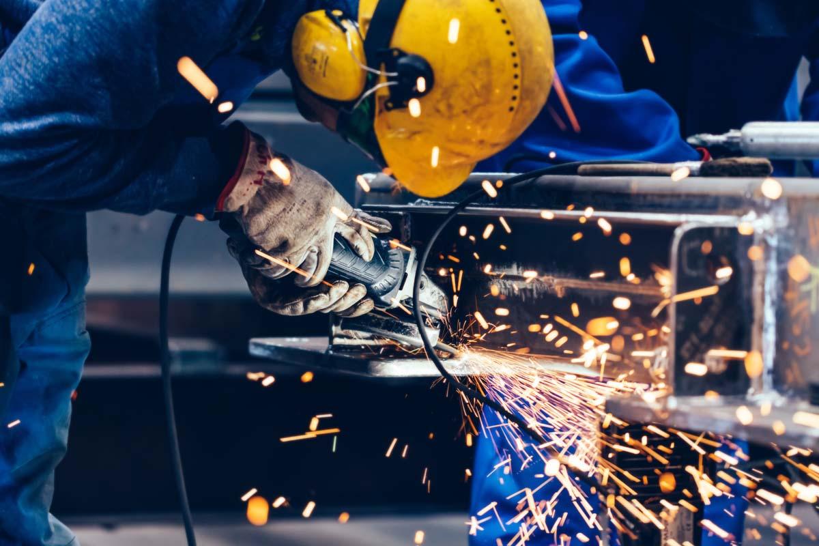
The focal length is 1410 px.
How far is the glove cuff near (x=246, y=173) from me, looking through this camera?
~5.2 feet.
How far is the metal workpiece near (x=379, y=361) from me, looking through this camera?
~5.2 feet.
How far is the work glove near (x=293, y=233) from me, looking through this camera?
~5.2 feet.
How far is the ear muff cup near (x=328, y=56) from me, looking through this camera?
~4.8 feet.
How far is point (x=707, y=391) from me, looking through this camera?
~4.2 feet.
